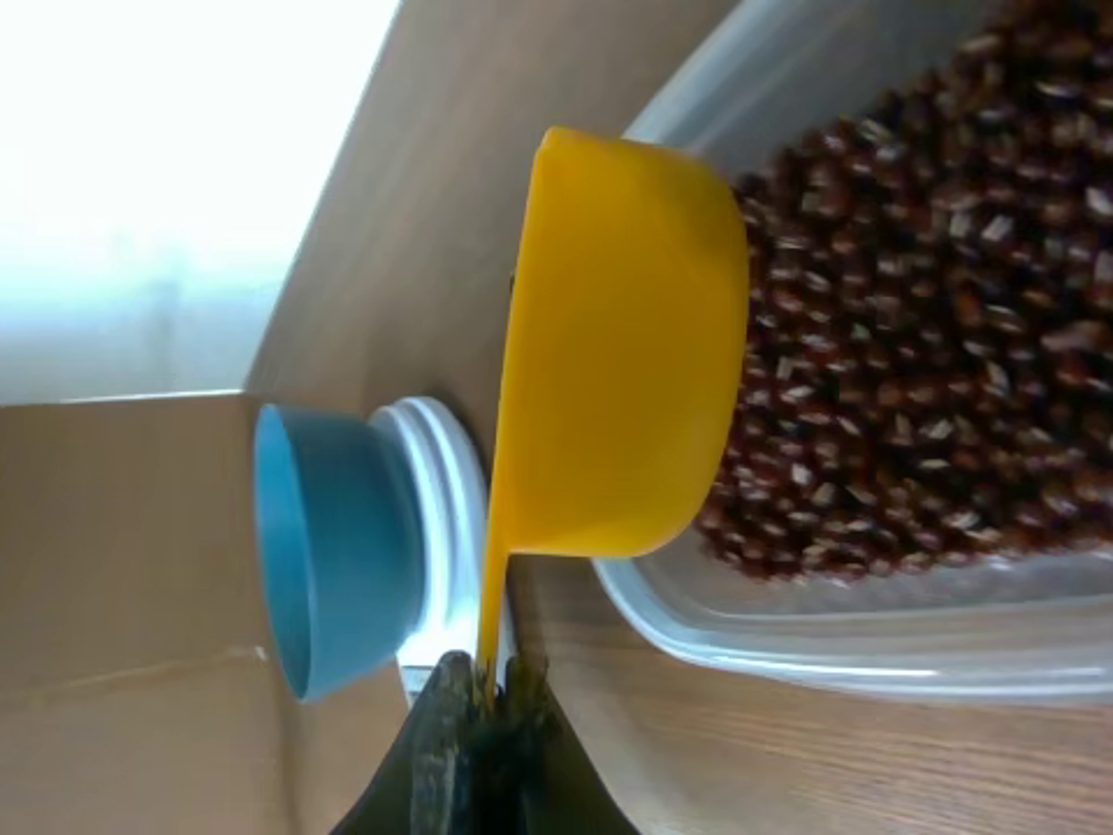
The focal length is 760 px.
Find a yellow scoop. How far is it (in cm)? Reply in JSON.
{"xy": [627, 332], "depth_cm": 9.2}
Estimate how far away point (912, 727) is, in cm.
19.8
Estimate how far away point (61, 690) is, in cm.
103.8
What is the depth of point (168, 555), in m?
1.139
